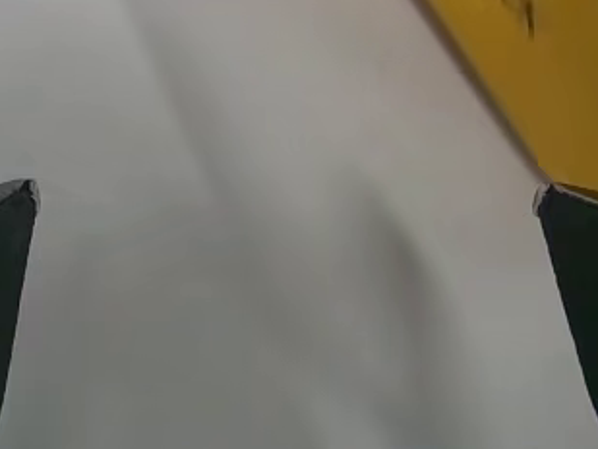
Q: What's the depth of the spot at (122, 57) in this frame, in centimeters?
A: The spot at (122, 57) lies at roughly 19.7cm from the camera.
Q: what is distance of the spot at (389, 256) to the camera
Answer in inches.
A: The range from the camera to the spot at (389, 256) is 6.9in.
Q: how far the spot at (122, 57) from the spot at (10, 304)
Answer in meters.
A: Measured point to point, the spot at (122, 57) and the spot at (10, 304) are 0.118m apart.
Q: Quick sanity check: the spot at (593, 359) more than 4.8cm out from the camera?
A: Yes.
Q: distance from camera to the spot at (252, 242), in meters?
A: The distance between the lens and the spot at (252, 242) is 0.175m.
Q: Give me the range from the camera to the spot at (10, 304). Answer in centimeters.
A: The spot at (10, 304) appears at a camera distance of 9.3cm.
